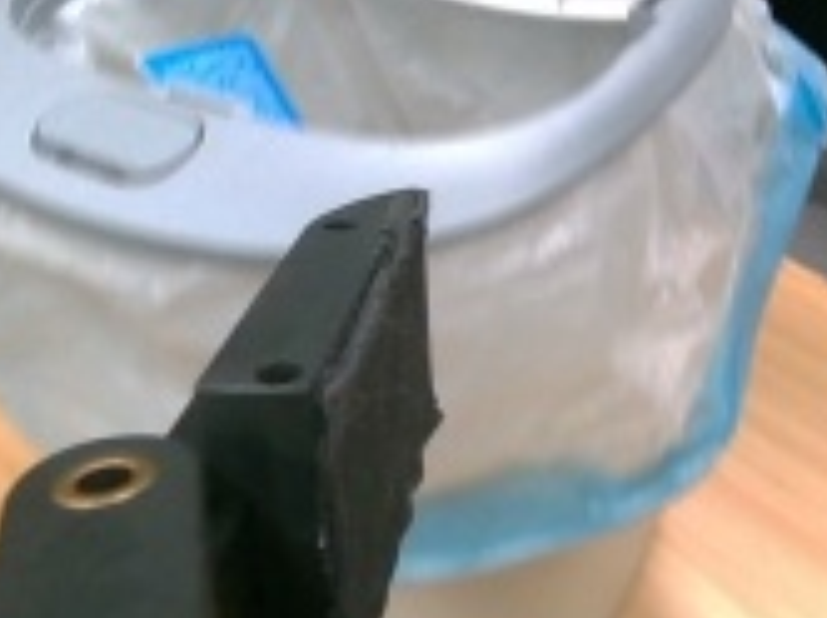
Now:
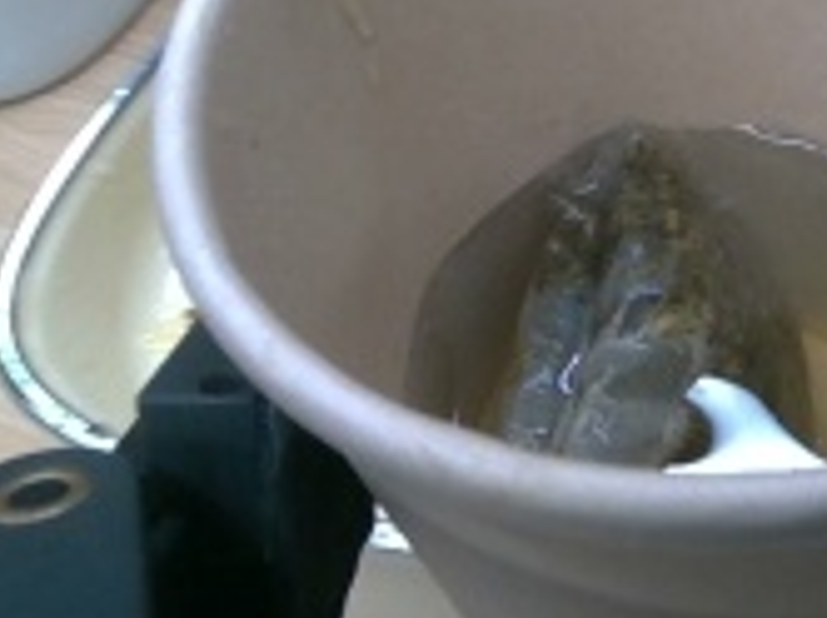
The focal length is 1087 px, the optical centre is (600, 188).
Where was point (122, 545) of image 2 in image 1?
on the gripper
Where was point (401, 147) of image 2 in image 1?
out of view
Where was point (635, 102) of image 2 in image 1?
out of view
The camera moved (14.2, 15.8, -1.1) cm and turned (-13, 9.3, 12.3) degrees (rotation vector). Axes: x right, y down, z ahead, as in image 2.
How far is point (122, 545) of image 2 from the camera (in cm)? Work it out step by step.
Same point in image 1: it moves with the camera, so can't triangulate
Estimated depth ≈ 6.1 cm
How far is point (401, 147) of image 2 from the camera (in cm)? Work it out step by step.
Same point in image 1: out of view, so can't triangulate
Estimated depth ≈ 10.0 cm
